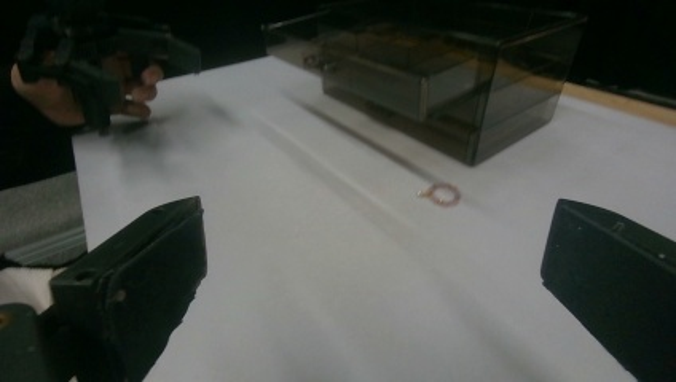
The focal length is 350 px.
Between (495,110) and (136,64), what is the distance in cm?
35.2

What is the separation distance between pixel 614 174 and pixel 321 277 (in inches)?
10.31

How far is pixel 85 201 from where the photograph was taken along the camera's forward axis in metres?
0.295

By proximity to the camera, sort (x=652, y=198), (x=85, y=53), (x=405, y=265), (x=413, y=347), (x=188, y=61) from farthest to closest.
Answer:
(x=188, y=61) → (x=85, y=53) → (x=652, y=198) → (x=405, y=265) → (x=413, y=347)

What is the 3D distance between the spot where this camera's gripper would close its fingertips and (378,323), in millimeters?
105

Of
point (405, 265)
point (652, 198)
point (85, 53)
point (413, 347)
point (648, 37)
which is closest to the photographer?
point (413, 347)

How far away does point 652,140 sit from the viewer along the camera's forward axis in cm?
32.7

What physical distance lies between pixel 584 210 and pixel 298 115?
35.8cm

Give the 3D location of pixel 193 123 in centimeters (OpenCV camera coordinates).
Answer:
(-16.7, -7.9, 40.3)

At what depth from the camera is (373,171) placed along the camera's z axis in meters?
0.310

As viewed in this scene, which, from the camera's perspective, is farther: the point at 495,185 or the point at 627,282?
the point at 495,185

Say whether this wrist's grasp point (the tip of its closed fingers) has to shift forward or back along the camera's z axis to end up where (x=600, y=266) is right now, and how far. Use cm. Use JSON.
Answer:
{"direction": "back", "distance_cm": 4.0}

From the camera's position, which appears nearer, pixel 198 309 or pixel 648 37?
pixel 198 309

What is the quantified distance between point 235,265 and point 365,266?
87 mm

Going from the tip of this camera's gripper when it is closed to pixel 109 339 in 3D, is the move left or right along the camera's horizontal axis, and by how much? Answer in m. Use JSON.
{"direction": "left", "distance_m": 0.047}

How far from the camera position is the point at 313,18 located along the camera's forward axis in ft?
1.275

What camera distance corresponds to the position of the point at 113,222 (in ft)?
0.888

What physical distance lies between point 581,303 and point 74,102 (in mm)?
443

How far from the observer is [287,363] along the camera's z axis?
0.579 feet

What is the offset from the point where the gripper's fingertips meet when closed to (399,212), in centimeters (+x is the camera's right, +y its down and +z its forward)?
(3.8, 1.0, 15.1)

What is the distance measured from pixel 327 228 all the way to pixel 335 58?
13.8 cm

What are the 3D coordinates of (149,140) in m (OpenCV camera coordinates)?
(-0.205, -0.054, 0.375)

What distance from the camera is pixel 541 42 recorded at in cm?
27.7

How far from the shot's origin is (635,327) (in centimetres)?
6.6

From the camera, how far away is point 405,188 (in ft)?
0.942

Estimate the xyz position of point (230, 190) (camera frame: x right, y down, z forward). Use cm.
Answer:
(-9.2, 0.0, 29.7)

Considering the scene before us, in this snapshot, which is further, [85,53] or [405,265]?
[85,53]
